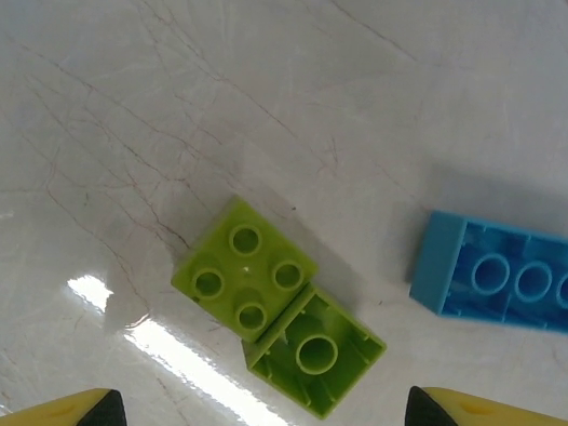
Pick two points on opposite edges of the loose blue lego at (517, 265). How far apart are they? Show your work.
Actual size ≈ 3.0 cm
Edge pixels: (505, 324), (525, 232)
Size in pixels = sqrt((525 - 505)^2 + (324 - 232)^2) = 94 px
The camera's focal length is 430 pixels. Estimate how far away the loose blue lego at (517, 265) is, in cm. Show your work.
Depth = focal length * actual size / size in pixels = 430 * 3.0 / 94 = 13.7 cm
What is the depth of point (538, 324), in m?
0.136
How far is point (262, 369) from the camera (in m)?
0.128
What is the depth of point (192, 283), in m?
0.118
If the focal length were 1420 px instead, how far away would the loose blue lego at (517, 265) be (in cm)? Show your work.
Depth = focal length * actual size / size in pixels = 1420 * 3.0 / 94 = 45.3 cm
